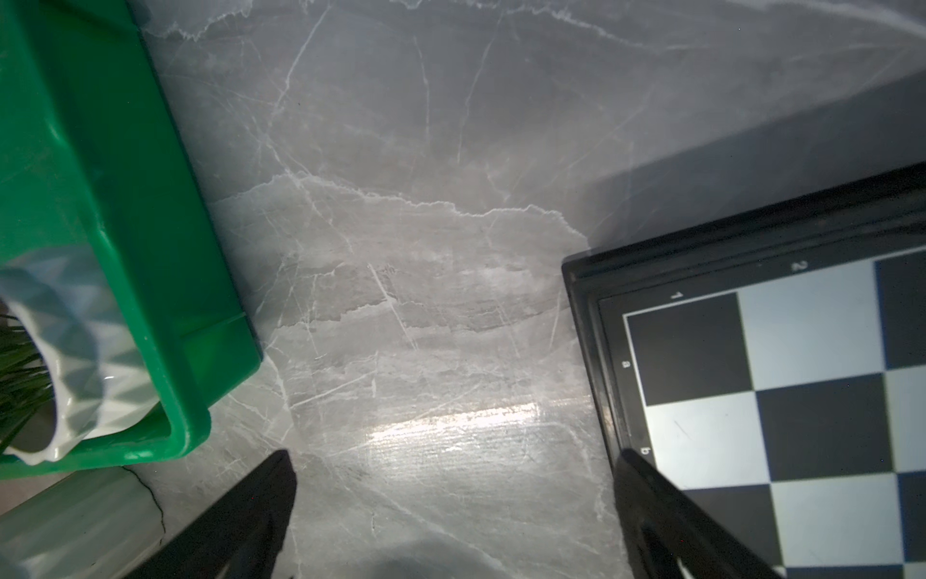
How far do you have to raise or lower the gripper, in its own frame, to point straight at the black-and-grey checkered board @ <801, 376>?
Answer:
Up by 1.2 cm.
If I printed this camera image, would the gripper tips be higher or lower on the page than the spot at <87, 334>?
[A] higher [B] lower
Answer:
B
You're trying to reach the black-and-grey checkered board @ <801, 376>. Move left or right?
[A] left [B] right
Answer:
B
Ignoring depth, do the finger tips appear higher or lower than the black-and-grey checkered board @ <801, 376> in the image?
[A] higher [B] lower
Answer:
B
